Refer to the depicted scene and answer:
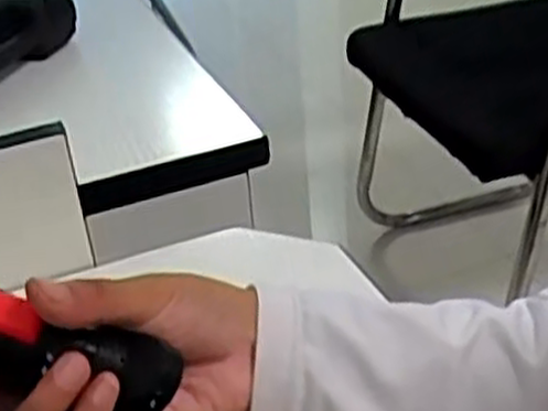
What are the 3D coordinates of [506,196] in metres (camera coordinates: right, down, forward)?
(0.464, -0.017, 1.789)

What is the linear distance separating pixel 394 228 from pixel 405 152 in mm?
168

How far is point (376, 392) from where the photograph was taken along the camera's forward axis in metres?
0.360

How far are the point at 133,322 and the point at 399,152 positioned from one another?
1388 mm

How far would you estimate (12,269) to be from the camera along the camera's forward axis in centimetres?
51.2

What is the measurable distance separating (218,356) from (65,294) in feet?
0.256

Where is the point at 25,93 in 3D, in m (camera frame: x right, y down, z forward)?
(-0.239, -0.108, 0.830)

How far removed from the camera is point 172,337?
1.074 feet

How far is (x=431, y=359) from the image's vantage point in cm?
36.7

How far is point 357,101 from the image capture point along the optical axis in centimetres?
225.7

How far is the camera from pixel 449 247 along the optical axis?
1.679m

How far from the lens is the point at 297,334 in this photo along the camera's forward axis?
361 millimetres

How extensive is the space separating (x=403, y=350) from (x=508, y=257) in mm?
1326

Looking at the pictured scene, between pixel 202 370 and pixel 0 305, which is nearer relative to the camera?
pixel 0 305

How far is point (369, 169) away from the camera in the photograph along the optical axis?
1.649 meters

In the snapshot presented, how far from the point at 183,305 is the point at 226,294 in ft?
0.104

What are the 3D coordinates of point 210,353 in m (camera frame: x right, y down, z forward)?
(-0.025, 0.058, 0.340)

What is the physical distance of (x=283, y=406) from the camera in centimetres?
35.3

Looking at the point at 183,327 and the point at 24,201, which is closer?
the point at 183,327

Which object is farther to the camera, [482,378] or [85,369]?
[482,378]

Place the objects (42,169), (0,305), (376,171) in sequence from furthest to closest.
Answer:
(376,171), (42,169), (0,305)

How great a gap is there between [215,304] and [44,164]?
0.189m

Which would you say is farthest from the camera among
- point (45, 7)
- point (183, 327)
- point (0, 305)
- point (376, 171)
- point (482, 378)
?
point (376, 171)
